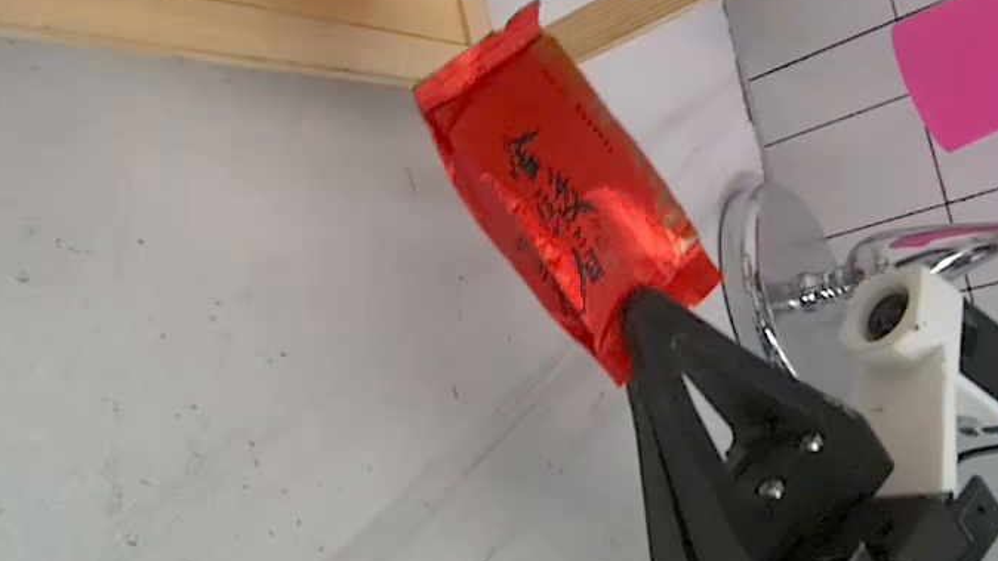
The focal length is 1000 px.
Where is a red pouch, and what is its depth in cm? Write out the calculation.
Position in the image: (572, 205)
Endpoints: (465, 54), (635, 292)
Span in the image = √((635 - 465)² + (292 - 54)²) = 292 px
Actual span ≈ 8.1 cm
Distance from the camera = focal length · actual span / span in the image = 1000 · 8.1 / 292 = 27.7 cm
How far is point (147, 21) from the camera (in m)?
0.32
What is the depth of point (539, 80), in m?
0.30
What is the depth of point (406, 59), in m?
0.42
